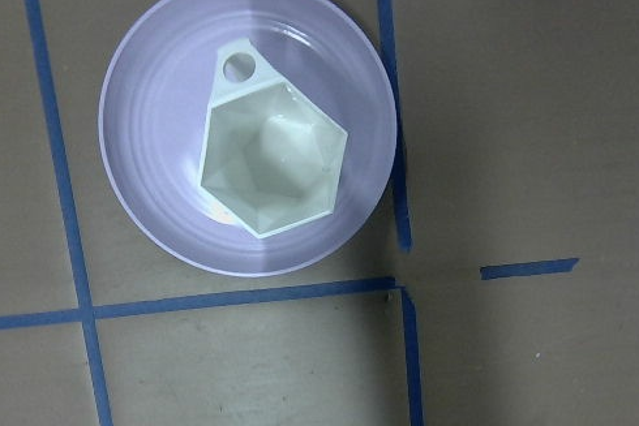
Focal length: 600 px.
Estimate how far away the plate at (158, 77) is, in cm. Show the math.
Real size ≈ 20.1 cm
Edges: (99, 125), (395, 125)
Apparent size = 395 - 99 = 296 px
Distance from the camera = focal length · real size / apparent size = 600 · 20.1 / 296 = 40.7 cm
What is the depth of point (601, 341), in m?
0.467
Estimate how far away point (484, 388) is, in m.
0.472
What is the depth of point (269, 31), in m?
0.416
